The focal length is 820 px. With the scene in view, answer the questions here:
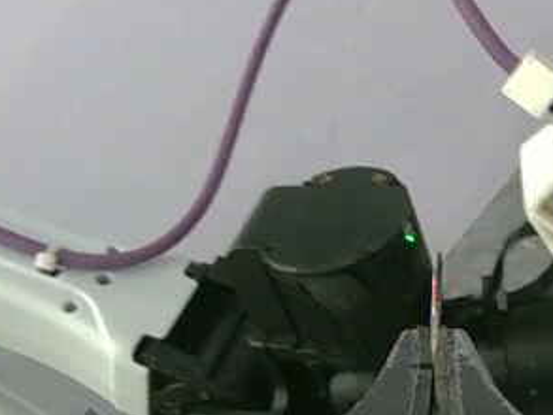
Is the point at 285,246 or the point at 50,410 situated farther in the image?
the point at 50,410

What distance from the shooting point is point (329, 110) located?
82.1 centimetres

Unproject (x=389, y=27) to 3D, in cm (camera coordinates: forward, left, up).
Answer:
(81.3, -11.4, 17.8)

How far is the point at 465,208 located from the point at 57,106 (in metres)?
0.406

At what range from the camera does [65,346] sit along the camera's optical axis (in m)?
0.374

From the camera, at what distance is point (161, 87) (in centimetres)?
80.3

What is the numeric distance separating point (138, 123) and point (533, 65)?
0.564m

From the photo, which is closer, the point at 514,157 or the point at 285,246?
the point at 285,246

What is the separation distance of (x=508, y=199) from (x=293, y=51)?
0.825 ft

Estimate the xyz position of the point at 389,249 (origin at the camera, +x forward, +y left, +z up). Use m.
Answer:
(0.273, -0.039, -0.014)

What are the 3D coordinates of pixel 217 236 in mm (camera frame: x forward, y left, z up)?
(831, 53, -30)

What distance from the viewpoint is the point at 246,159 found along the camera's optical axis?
0.821 metres

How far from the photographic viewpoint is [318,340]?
0.995ft

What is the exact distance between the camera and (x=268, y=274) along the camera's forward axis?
29.4 cm

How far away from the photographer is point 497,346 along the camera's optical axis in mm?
305

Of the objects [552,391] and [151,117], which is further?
[151,117]

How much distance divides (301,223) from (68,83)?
549mm

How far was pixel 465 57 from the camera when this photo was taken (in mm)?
824

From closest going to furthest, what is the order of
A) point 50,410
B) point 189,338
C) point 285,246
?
point 285,246
point 189,338
point 50,410

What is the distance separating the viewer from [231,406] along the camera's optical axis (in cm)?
34.1

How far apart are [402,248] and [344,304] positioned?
0.092 feet

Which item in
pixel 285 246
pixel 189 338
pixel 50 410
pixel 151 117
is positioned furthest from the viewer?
pixel 151 117

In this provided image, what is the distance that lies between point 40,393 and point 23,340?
11.1 cm
